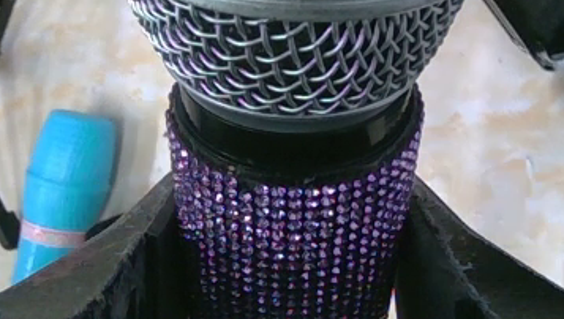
- Quick one: pixel 201,32 nearer the lens than pixel 54,138? Yes or no?
- Yes
- distance from camera to pixel 300,84, in centimetres? Tell me briefly.
- The z-distance from the camera to pixel 300,84 is 8.0 centimetres.
- Which is the far one, pixel 155,266 or pixel 7,229? Tell me briefly.
- Of pixel 155,266 and pixel 7,229, the camera is farther from pixel 7,229.
- Camera distance of pixel 233,120, in centimetres? Tell me briefly.
- Along the camera's viewing axis, pixel 233,120 is 8.9 centimetres out.
- Can you measure pixel 54,138 to pixel 7,229, in centimetres? Tell me briefly.
- A straight line from pixel 54,138 to pixel 7,229 would be 8.1 centimetres long.
- Please tell me the depth of pixel 240,57 as seen from the camera. Measure in centimetres. Tell me briefly.
- Relative to the camera, pixel 240,57 sits at a depth of 7.6 centimetres.
- Find the distance between pixel 240,57 and pixel 233,120. Measure in centimetres. Tell me briefly.
- A string stretched from pixel 240,57 to pixel 233,120 would measure 1.4 centimetres.
- Estimate the real-world distance between pixel 300,84 and pixel 155,266. Measure in centimetres. Tell me briefly.
- The real-world distance between pixel 300,84 and pixel 155,266 is approximately 3.9 centimetres.
